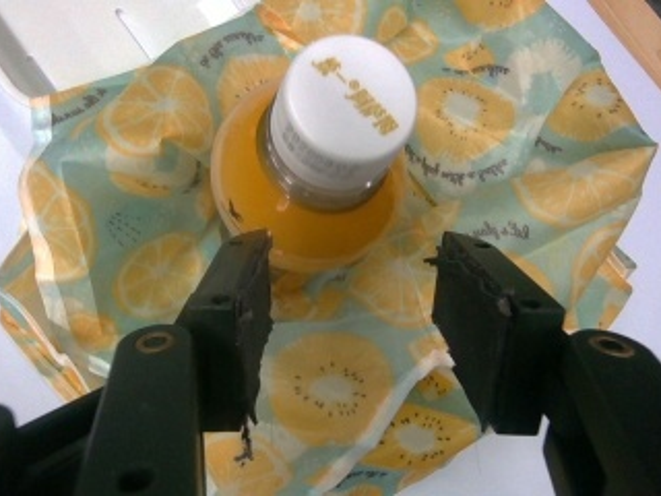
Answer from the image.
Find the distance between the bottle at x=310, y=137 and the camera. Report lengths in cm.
Approx. 8.9 centimeters
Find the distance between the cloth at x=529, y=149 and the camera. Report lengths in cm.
Approx. 20.3 centimeters
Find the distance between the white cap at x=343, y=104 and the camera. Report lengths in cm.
Approx. 9.1 centimeters
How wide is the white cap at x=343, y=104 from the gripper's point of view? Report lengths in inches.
Approx. 1.1 inches
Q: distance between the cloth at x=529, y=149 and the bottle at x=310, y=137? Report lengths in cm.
Approx. 15.3 centimeters
